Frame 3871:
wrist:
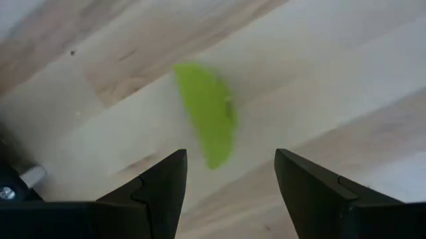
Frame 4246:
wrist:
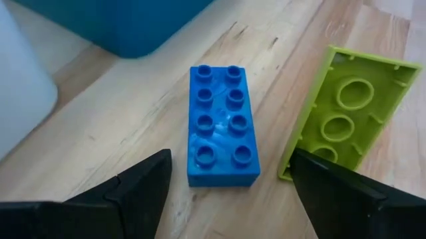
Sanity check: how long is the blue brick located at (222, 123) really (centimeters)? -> around 6.6cm
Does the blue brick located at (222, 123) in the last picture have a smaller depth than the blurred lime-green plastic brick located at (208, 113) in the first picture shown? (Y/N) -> Y
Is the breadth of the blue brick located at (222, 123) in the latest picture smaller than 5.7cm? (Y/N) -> Y
